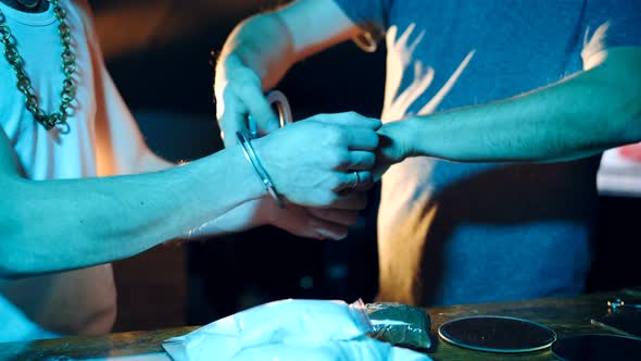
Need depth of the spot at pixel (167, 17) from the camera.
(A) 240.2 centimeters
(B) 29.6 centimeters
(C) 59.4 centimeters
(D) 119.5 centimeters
D
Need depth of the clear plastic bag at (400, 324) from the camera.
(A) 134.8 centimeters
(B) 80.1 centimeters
B
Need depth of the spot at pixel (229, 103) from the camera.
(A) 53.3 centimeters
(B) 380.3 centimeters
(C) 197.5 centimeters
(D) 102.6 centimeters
D
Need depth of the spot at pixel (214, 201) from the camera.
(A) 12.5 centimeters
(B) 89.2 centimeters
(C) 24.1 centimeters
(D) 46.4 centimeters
B
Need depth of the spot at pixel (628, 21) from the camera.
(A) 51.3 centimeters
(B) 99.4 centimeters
B
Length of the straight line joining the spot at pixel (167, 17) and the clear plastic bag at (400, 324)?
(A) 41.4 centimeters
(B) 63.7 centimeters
B
